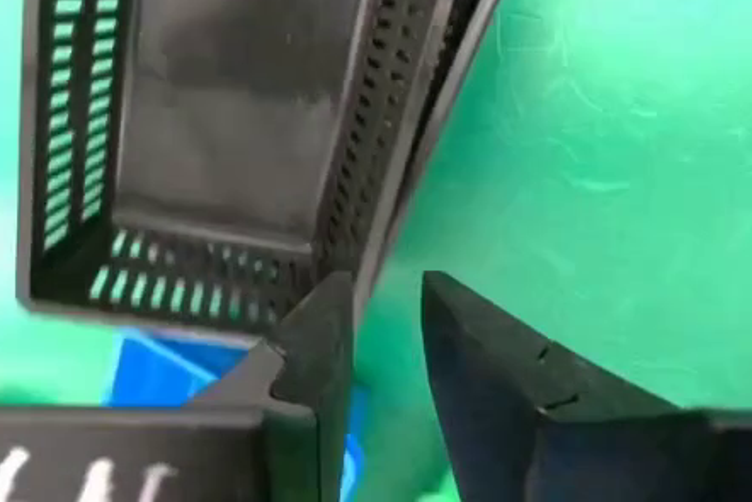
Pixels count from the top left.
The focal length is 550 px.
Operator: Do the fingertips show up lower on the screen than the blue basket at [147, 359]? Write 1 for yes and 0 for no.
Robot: 0
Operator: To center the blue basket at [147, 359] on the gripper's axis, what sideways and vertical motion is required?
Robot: 9.7 centimetres to the left, 10.2 centimetres down
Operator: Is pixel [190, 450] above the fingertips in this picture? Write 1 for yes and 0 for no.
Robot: 0
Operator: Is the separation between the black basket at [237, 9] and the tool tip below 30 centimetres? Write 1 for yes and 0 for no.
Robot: 1
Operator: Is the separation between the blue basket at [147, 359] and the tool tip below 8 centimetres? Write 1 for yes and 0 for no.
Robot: 0
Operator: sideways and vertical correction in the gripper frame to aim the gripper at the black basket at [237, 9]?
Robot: 4.9 centimetres to the left, 5.0 centimetres up
